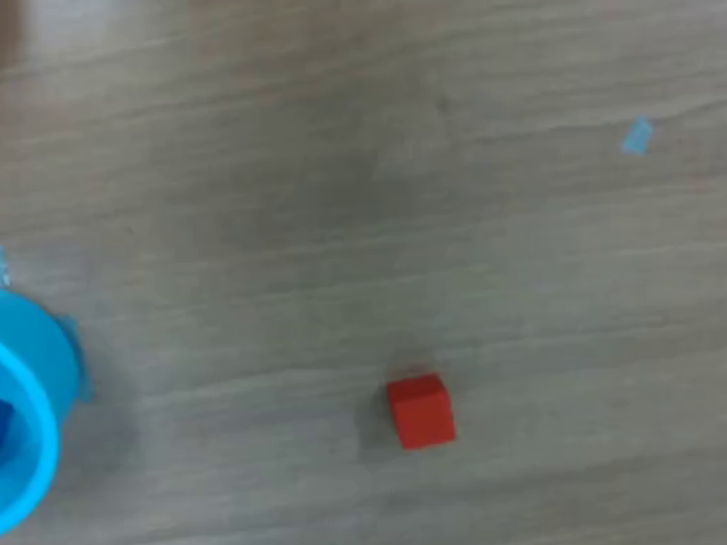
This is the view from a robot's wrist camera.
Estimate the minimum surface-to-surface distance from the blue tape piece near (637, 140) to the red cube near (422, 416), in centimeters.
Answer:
13.0
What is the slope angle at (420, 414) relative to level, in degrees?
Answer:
2
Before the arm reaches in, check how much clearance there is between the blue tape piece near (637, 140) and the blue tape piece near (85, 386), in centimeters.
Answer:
25.9
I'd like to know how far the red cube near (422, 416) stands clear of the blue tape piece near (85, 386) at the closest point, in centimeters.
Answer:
13.9
